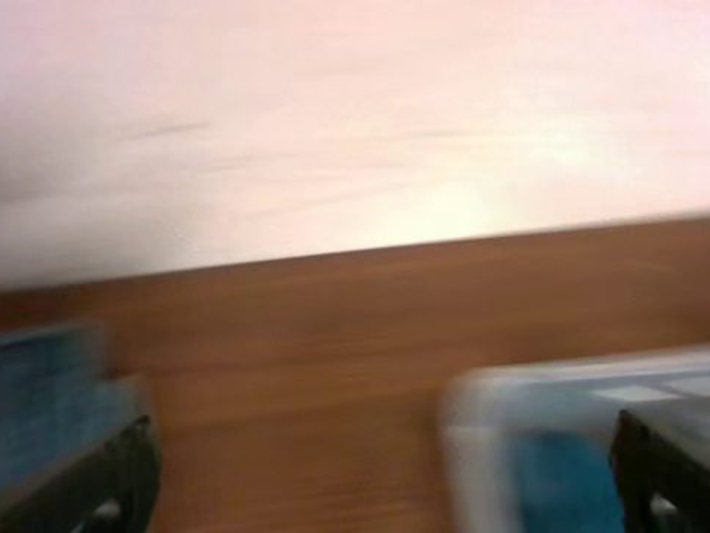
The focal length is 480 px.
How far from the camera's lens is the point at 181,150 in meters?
0.353

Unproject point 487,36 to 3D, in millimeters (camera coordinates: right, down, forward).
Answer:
(86, -148, 303)

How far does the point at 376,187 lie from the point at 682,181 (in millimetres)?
315

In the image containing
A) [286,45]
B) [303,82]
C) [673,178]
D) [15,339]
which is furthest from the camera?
[673,178]

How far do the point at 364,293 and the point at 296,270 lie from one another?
72 mm

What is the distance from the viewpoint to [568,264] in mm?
469

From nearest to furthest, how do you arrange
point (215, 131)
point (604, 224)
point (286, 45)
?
point (286, 45)
point (215, 131)
point (604, 224)

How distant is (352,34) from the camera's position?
29.3 centimetres

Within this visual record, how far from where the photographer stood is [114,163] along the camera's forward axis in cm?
35.7

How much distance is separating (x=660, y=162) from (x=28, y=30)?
491 mm

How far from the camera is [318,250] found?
478mm

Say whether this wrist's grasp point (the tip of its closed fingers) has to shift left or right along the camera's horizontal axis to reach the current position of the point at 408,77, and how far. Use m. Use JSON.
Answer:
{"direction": "right", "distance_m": 0.031}

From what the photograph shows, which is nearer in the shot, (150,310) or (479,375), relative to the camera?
(479,375)

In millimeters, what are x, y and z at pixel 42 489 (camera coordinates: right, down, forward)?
(-43, 30, 68)

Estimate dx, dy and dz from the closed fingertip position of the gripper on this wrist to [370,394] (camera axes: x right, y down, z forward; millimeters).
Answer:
(8, 74, 311)

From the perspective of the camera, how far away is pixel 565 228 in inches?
19.46

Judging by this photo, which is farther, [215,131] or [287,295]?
[287,295]

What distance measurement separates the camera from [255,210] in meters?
0.418

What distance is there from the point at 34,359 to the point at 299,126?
255 mm

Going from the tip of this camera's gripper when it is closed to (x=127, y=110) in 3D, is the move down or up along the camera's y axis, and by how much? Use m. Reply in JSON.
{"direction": "up", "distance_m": 0.135}

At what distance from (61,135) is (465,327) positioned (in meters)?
0.345

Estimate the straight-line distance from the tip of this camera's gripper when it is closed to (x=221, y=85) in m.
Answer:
0.279

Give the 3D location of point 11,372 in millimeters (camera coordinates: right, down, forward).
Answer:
(-241, 74, 352)

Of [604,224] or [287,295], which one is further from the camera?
[604,224]

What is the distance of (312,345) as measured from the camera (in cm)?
43.2

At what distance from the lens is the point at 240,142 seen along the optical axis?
35.4 centimetres

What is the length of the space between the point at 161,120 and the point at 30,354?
197 millimetres
